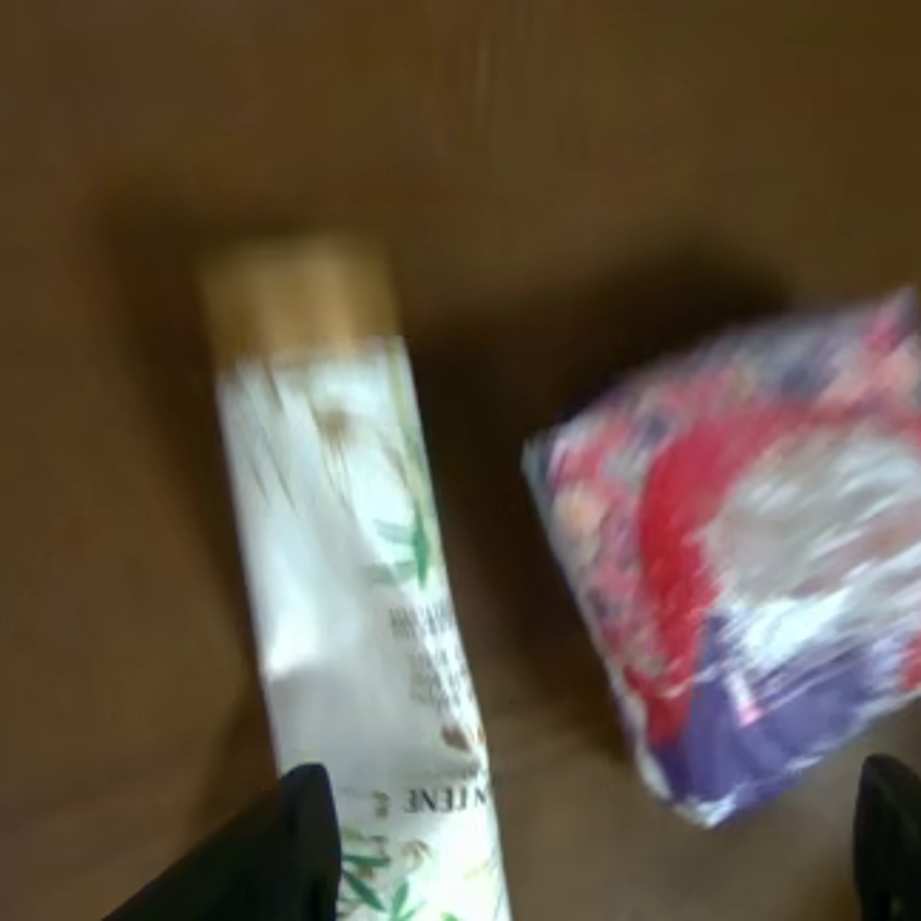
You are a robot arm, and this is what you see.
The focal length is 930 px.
| the cork-capped tube width estimate (cm) | 3 |
| the cork-capped tube long side (cm) | 4 |
| the cork-capped tube depth estimate (cm) | 22 |
